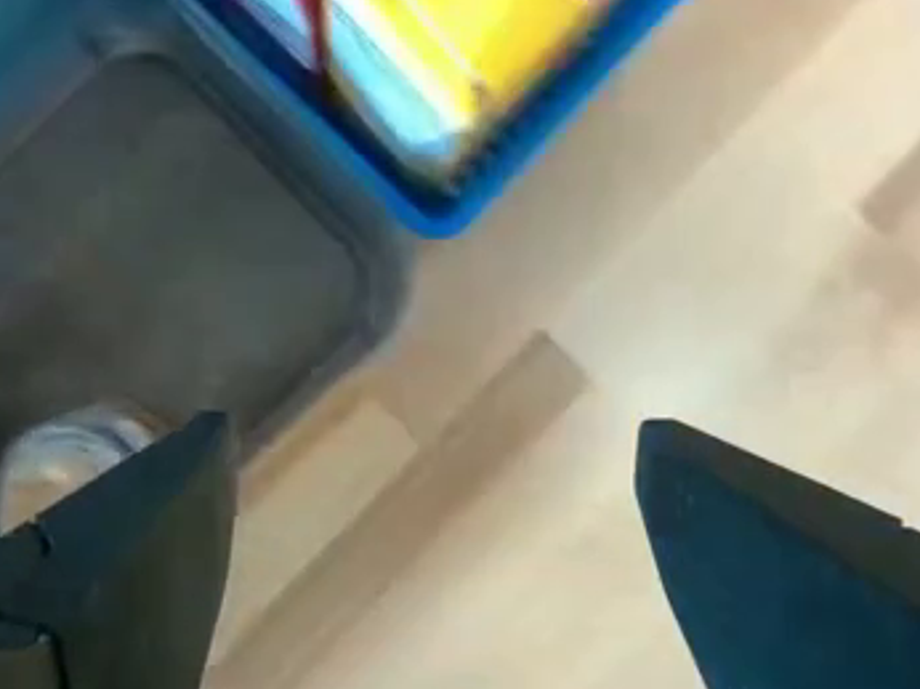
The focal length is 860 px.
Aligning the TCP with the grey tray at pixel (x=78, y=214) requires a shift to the left.
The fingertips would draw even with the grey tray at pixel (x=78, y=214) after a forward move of 17.1 cm.
